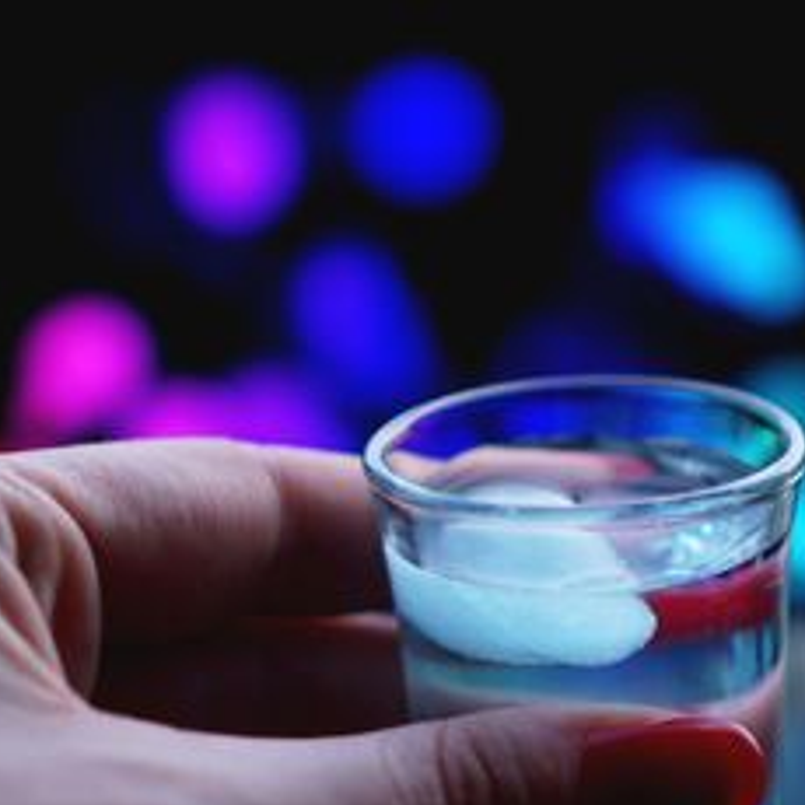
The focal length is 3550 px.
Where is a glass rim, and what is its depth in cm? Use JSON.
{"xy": [600, 509], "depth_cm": 32.0}
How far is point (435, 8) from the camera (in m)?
0.534
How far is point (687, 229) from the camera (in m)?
0.557
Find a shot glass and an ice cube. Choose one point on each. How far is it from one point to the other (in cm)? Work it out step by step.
Shot glass: pixel (603, 621), depth ~ 32.5 cm
Ice cube: pixel (523, 589), depth ~ 32.4 cm
Gap in the image plane ~ 0.8 cm
Depth gap = 32.5 - 32.4 = 0.1 cm
Distance = sqrt(gap in the image plane**2 + depth gap**2) = sqrt(0.8**2 + 0.1**2) = 0.8 cm
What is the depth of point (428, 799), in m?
0.318
